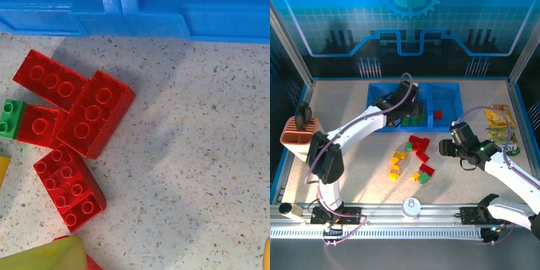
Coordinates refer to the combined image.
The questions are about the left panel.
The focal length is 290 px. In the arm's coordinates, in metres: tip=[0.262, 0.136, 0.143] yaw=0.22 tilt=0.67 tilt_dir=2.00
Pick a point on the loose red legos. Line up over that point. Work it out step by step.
Loose red legos: pixel (95, 113)
Spot straight below the gripper: (202, 223)
Error right in the picture: about -0.080 m
Error up in the picture: about 0.086 m
Picture right, in the arm's axes = (cos(yaw), sin(yaw)) = (cos(0.22), sin(0.22)) = (0.976, 0.218)
Picture up, in the arm's axes = (-sin(yaw), cos(yaw)) = (-0.218, 0.976)
Move = error right * picture right + error up * picture up = -0.080 * (0.976, 0.218) + 0.086 * (-0.218, 0.976) = (-0.097, 0.066) m
Target = tip + move = (0.262, 0.136) + (-0.097, 0.066) = (0.165, 0.202) m
Distance to move = sqrt((-0.097)^2 + 0.066^2) = 0.117 m
Lined up before the move (within 0.02 m)? 0.117 >= 0.02, so no
